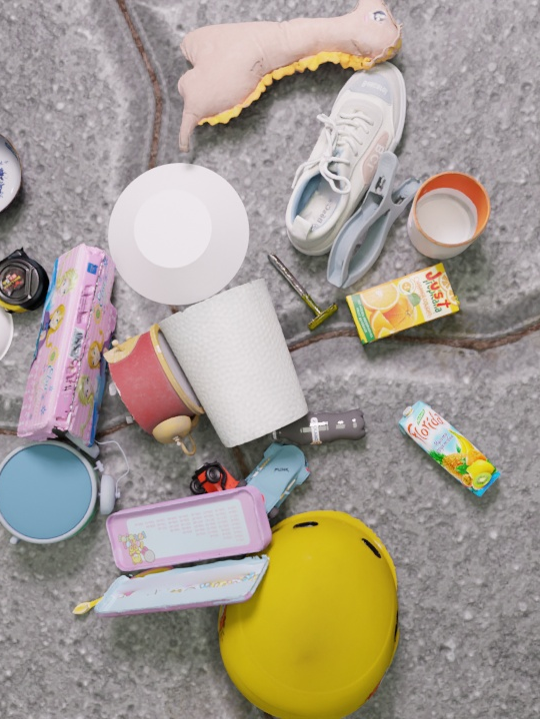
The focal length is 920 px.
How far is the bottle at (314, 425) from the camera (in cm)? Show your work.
Edges: (275, 431), (365, 425)
Actual span across the view ≈ 10.6 cm
Span in the image = √((365 − 275)² + (431 − 425)²) = 90 px
Depth = focal length × actual span / span in the image = 920 × 10.6 / 90 = 108.4 cm
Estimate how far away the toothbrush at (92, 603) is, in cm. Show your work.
Edges: (72, 614), (160, 567)
Actual span across the view ≈ 12.0 cm
Span in the image = √((160 − 72)² + (614 − 567)²) = 100 px
Depth = focal length × actual span / span in the image = 920 × 12.0 / 100 = 110.4 cm
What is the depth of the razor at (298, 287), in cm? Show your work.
Edges: (271, 253), (315, 329)
Actual span across the view ≈ 10.6 cm
Span in the image = √((315 − 271)² + (329 − 253)²) = 88 px
Depth = focal length × actual span / span in the image = 920 × 10.6 / 88 = 110.8 cm
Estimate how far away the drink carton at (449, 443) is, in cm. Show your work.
Edges: (404, 409), (491, 485)
Actual span across the view ≈ 13.3 cm
Span in the image = √((491 − 404)² + (485 − 409)²) = 116 px
Depth = focal length × actual span / span in the image = 920 × 13.3 / 116 = 105.5 cm
